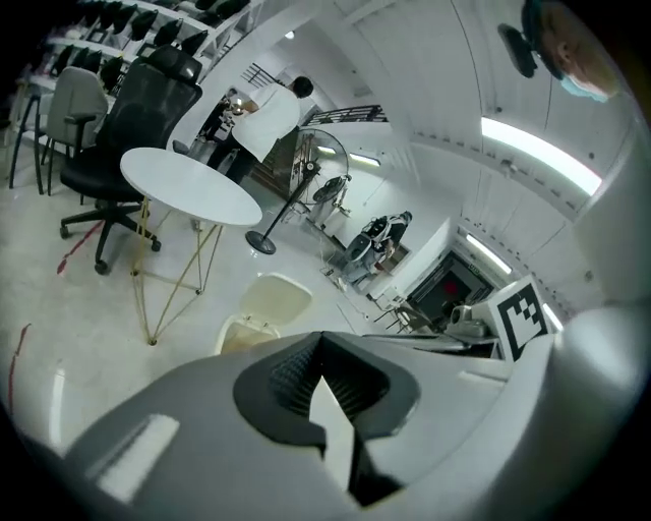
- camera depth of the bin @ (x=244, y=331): 48 centimetres
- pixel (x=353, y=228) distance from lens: 400 centimetres
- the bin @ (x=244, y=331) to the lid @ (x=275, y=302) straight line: 19 centimetres
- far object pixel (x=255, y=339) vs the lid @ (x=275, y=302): pixel (x=255, y=339)
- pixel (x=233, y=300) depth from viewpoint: 94 centimetres
